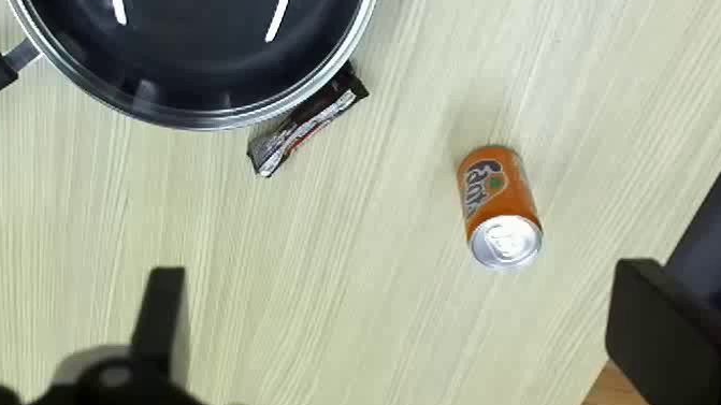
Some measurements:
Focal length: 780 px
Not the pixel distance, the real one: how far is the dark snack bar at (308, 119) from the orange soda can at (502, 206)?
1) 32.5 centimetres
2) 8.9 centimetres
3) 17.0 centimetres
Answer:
3)
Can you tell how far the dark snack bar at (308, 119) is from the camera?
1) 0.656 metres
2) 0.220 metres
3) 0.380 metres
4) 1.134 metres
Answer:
1)
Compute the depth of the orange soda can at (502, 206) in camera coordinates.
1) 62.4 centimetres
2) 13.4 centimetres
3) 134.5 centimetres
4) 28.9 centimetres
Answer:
1)
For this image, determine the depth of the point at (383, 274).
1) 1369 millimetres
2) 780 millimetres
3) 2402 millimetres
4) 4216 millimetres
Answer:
2)
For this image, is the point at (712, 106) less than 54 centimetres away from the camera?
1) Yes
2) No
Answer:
2)
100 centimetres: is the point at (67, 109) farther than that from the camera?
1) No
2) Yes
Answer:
1)
